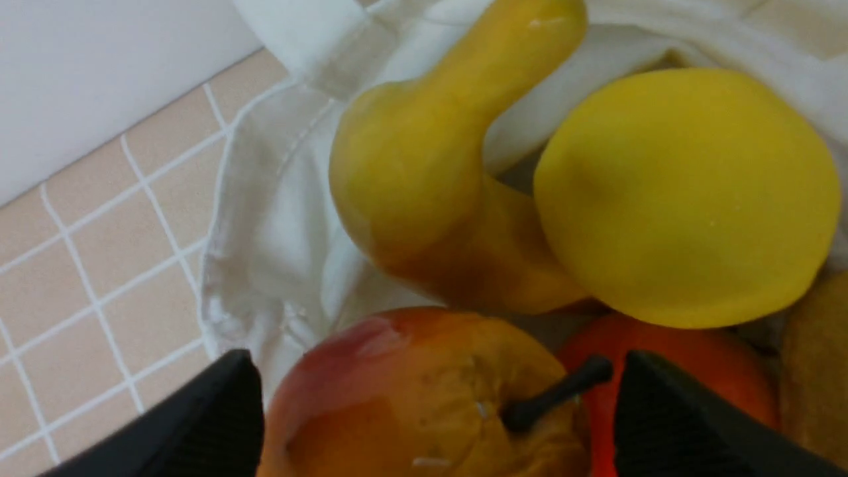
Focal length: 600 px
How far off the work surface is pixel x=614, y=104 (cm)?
11.0 cm

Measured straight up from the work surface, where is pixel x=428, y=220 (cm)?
11.8 cm

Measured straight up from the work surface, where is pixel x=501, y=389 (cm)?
13.6 cm

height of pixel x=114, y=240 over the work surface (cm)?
0.0 cm

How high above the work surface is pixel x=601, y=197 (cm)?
11.0 cm

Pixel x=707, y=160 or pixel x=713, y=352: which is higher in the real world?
pixel x=707, y=160

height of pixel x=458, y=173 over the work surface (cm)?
12.2 cm

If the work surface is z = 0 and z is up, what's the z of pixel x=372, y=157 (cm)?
12.3 cm

